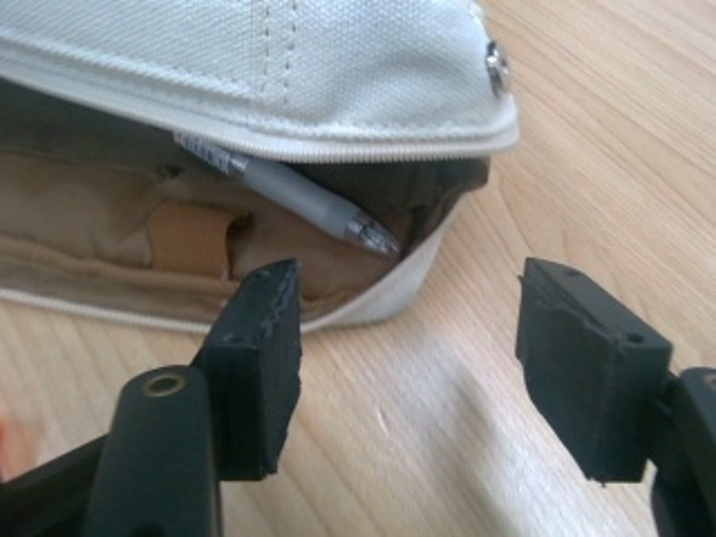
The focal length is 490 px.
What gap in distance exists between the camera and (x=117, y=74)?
10.2 cm

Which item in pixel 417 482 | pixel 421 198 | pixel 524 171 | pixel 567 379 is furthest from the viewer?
pixel 524 171

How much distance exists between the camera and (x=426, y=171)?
5.88 inches

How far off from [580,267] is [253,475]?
12.1 cm

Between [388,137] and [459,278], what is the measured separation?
70 mm

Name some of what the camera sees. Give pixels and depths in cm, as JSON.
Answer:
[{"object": "grey pen", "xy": [298, 195], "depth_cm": 14.7}, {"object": "case", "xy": [231, 57], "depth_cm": 9.3}]

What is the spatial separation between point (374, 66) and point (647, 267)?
4.52 inches

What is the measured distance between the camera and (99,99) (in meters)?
0.105

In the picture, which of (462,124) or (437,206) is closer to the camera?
(462,124)

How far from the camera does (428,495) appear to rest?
12.5 centimetres

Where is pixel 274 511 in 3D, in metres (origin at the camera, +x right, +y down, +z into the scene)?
(-0.022, 0.063, 0.125)

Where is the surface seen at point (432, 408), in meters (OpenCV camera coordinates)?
(0.021, 0.039, 0.135)

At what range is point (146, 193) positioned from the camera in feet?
0.526

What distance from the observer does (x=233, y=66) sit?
0.307 ft

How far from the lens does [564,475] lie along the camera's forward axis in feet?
0.414

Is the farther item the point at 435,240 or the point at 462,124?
the point at 435,240

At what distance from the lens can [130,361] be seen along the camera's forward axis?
145 mm

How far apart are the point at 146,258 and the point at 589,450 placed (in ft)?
0.420
